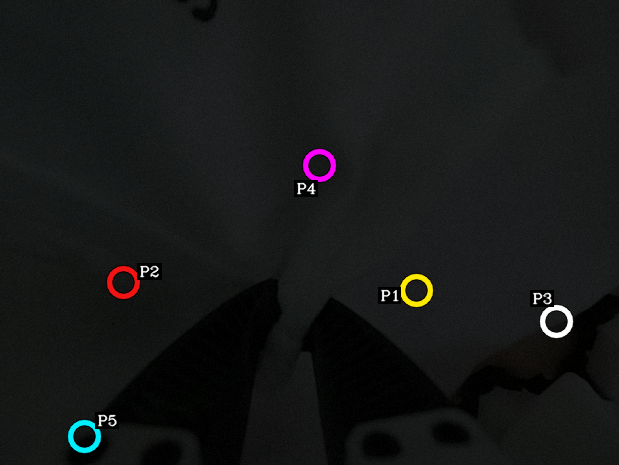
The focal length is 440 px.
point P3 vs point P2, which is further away Point P3.
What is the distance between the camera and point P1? Approximately 6.1 inches.
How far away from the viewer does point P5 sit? Approximately 2.9 inches.
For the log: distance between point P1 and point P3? Approximately 2.5 inches.
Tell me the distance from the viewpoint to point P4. Approximately 4.9 inches.
